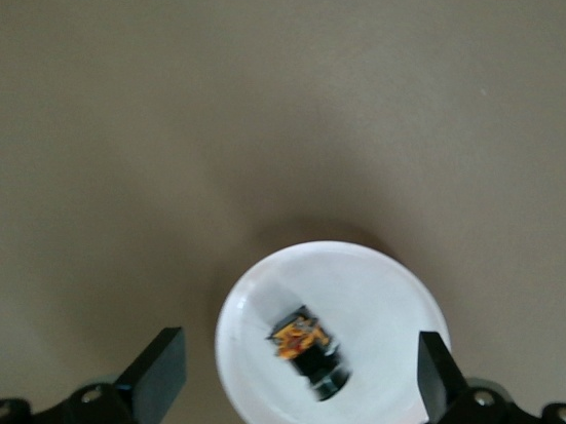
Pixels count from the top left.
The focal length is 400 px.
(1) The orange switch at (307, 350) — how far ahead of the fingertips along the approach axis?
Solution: Approximately 12.6 cm.
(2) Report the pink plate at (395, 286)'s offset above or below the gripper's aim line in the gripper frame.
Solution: Down: 2.9 cm.
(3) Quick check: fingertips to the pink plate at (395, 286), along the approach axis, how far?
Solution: Approximately 14.5 cm.
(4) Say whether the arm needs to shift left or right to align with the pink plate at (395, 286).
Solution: Right.
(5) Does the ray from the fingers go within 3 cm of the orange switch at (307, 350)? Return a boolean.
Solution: False
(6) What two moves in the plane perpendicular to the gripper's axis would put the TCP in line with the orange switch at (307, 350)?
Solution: Left: 0.6 cm; down: 7.2 cm.
